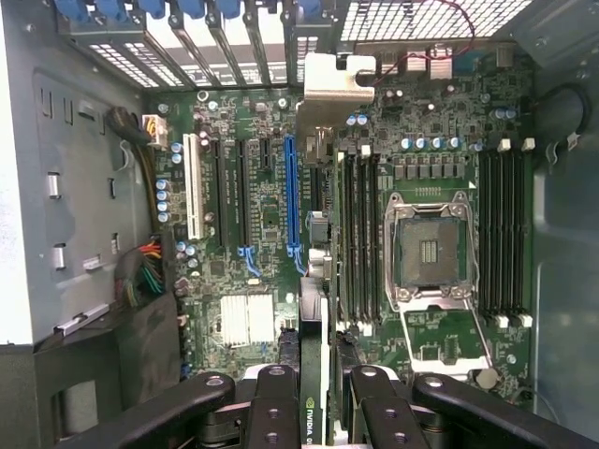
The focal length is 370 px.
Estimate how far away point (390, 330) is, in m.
0.32
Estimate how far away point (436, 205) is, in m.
0.31
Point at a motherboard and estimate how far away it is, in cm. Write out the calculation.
Location: (418, 206)
Edges: (173, 230), (529, 225)
Size in pixels = √((529 − 173)² + (230 − 225)²) = 356 px
Physical size ≈ 30.6 cm
Distance = focal length × physical size ÷ size in pixels = 370 × 30.6 ÷ 356 = 31.8 cm
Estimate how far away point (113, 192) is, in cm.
25.8
